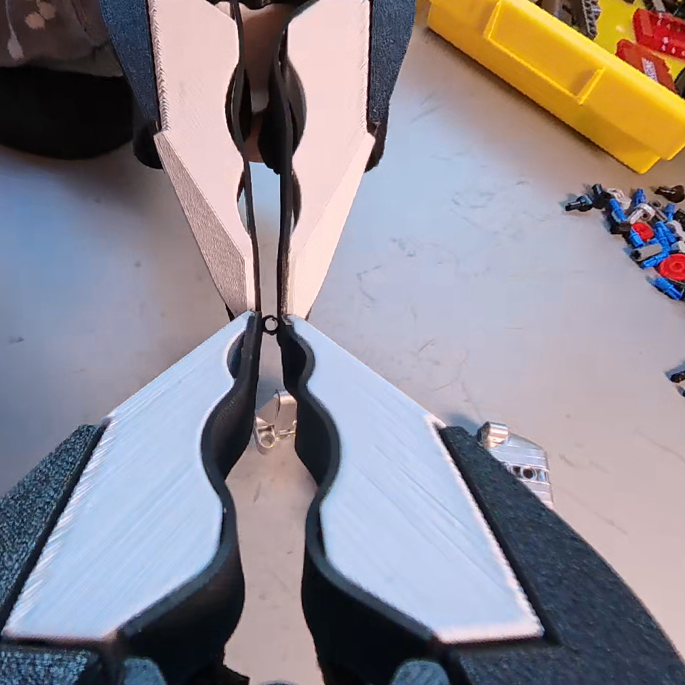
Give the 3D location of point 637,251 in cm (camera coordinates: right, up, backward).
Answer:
(16.5, 5.1, -34.4)

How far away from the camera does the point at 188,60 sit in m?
0.156

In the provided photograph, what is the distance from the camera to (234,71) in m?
0.160

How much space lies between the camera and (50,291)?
0.809 feet

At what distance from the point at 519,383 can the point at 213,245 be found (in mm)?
183

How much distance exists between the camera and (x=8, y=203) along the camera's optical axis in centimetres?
26.6

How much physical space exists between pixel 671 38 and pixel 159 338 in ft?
1.494

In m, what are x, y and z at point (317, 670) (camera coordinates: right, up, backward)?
(-0.011, -0.121, -0.193)

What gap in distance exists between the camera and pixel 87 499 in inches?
2.99

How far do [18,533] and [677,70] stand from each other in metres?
0.535

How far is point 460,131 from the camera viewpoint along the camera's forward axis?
1.230 ft

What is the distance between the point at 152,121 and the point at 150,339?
11.8cm

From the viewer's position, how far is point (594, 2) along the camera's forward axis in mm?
468

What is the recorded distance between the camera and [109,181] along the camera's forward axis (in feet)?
0.947

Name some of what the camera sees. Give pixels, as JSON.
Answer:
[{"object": "pin", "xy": [270, 323]}]
